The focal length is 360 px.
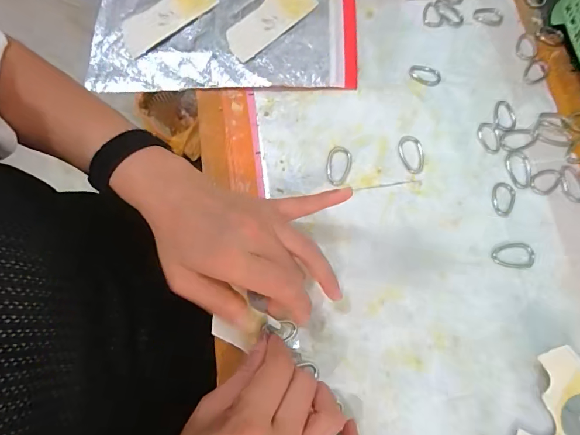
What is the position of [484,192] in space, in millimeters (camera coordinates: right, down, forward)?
(166, -21, 310)

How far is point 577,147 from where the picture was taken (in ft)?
1.068

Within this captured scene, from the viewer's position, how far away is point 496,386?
0.266m

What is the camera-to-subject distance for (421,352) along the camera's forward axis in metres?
0.274

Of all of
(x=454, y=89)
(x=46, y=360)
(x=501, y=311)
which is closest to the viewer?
(x=46, y=360)

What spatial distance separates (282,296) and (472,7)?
0.346 meters

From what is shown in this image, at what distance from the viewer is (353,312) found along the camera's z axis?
28.0 cm

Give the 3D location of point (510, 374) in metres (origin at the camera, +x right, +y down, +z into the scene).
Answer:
(0.162, 0.115, 0.268)

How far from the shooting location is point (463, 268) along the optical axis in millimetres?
291

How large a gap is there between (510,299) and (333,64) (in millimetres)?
248

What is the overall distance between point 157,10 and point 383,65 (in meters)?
0.222

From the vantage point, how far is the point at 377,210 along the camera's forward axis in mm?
304

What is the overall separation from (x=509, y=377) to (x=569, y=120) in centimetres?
23.4

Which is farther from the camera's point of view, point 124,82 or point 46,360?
point 124,82

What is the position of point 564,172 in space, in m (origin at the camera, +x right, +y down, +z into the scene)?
(0.240, -0.039, 0.319)

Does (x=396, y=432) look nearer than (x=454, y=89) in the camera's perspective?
Yes

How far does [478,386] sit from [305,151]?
22.4 cm

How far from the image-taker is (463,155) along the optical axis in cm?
31.8

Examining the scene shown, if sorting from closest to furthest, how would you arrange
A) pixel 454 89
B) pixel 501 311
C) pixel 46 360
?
pixel 46 360 < pixel 501 311 < pixel 454 89

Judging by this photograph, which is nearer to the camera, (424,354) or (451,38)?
(424,354)

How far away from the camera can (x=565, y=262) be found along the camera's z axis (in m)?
0.295

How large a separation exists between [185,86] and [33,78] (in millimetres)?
119

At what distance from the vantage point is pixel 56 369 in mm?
258
